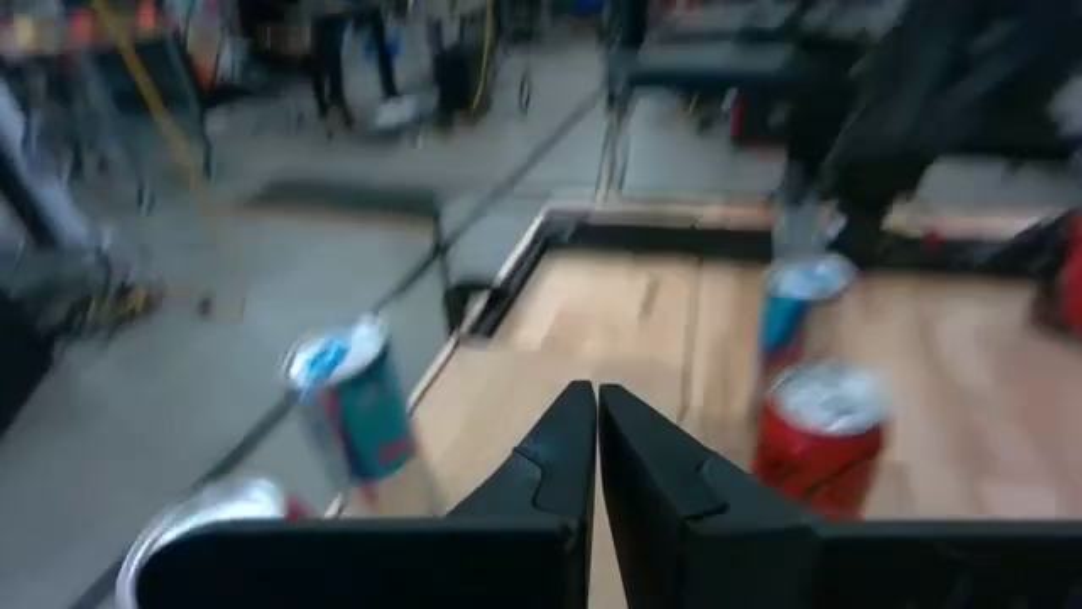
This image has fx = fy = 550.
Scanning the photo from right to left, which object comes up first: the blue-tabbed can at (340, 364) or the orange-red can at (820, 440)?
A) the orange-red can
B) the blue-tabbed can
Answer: A)
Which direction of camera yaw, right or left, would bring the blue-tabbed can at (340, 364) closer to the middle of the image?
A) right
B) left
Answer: B)
